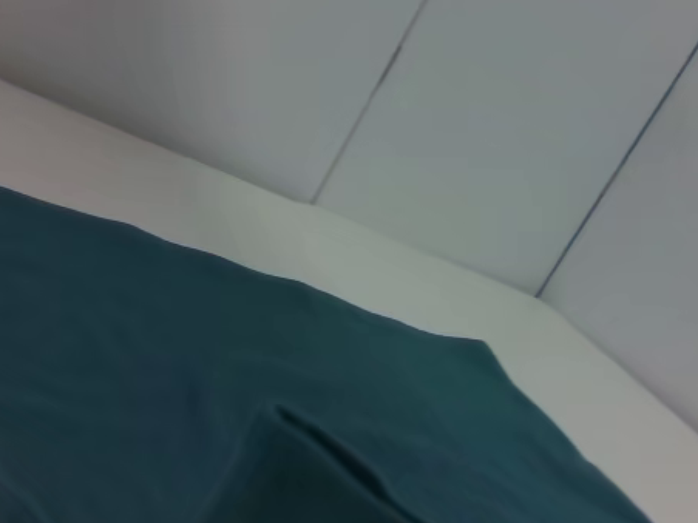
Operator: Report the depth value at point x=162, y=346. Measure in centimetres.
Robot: It's 52.1cm away.
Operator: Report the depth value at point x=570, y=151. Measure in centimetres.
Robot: It's 118.4cm away.
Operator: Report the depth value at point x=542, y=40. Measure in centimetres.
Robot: It's 108.5cm away.
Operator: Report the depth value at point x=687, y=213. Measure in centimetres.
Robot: It's 114.1cm away.
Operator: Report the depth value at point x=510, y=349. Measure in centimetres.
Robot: It's 93.9cm away.
